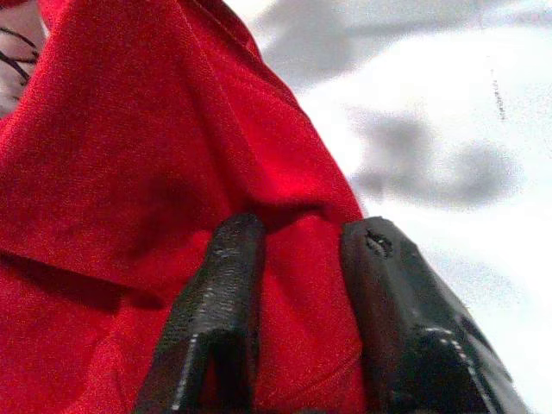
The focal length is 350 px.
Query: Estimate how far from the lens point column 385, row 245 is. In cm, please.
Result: 7.4 centimetres.
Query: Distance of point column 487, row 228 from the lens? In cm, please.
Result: 10.6 centimetres.
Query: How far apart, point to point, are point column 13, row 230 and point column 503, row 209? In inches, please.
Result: 5.4 inches.
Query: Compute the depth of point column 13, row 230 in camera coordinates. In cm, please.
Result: 8.4 centimetres.
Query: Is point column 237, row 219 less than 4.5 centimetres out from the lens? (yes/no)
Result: No.
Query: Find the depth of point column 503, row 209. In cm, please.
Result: 10.9 centimetres.
